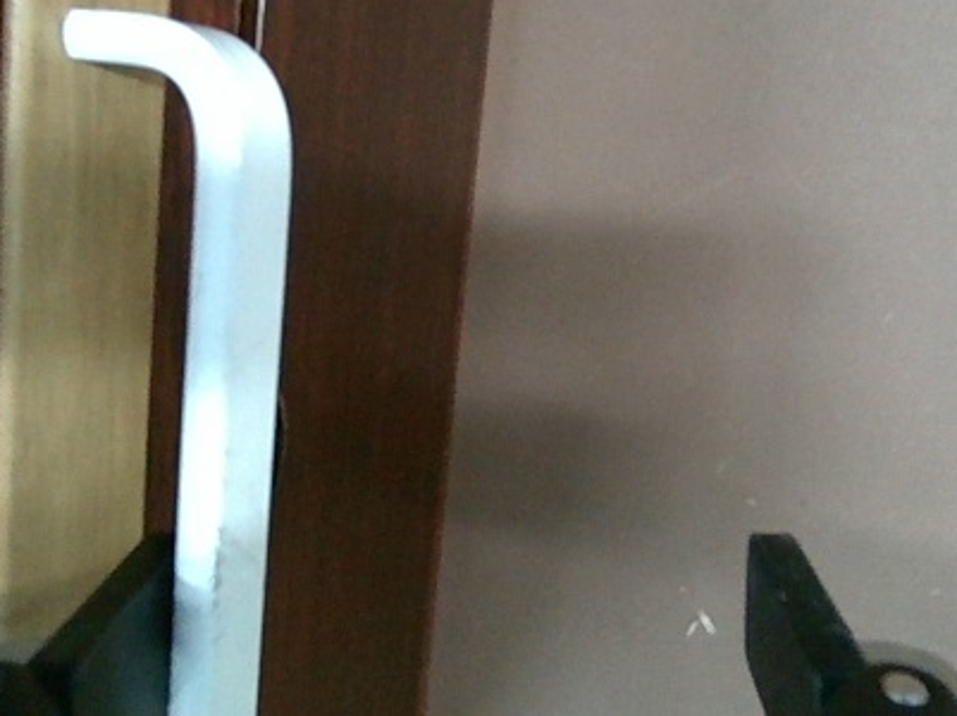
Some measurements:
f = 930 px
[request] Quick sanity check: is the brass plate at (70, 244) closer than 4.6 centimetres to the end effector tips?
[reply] No.
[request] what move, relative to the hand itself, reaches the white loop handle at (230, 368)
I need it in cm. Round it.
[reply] 3 centimetres left, 5 centimetres up, 3 centimetres back.
